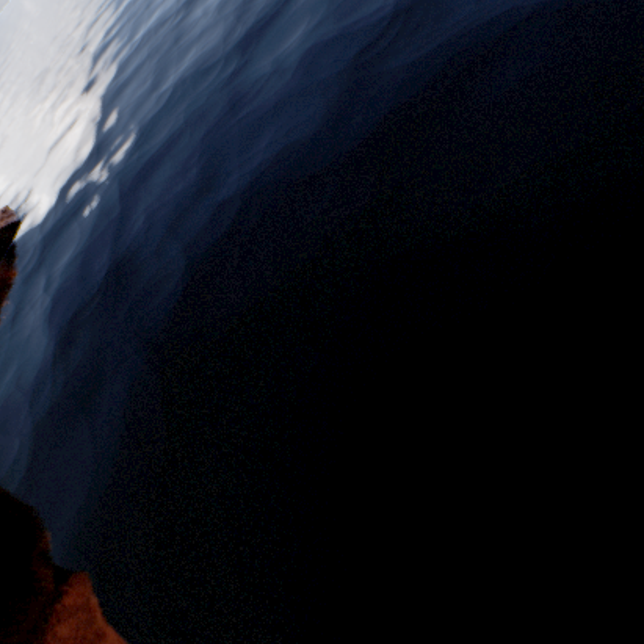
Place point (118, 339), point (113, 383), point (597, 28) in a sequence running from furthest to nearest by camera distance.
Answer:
1. point (118, 339)
2. point (113, 383)
3. point (597, 28)

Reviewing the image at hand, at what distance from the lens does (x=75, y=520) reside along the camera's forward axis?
58.1 ft

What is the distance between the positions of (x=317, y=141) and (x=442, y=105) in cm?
562

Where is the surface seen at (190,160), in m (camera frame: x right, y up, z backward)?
(-7.92, 9.48, -29.64)

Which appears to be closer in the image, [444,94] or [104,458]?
[104,458]

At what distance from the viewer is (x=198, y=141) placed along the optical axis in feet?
99.9

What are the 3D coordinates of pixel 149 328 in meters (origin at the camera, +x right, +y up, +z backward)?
(-7.99, -0.30, -22.24)

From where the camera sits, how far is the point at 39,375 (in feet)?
83.8

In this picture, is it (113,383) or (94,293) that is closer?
(113,383)

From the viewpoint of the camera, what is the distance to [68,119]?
52.9 m

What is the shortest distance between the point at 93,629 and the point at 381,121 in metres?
21.3

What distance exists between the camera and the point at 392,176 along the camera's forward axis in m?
19.2

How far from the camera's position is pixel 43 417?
2302 centimetres

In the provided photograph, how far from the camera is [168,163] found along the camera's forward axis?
31.2m

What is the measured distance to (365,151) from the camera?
2080 centimetres

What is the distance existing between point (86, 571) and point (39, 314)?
763 inches

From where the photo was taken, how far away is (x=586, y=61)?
1729 centimetres

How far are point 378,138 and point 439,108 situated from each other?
2363mm

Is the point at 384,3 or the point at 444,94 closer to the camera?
the point at 444,94

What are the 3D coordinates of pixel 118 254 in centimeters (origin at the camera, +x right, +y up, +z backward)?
(-1196, 392, -2825)

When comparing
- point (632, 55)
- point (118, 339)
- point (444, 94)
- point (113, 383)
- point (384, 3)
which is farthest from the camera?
point (384, 3)

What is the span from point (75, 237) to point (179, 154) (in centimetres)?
970

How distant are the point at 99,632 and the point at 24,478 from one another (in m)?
9.95
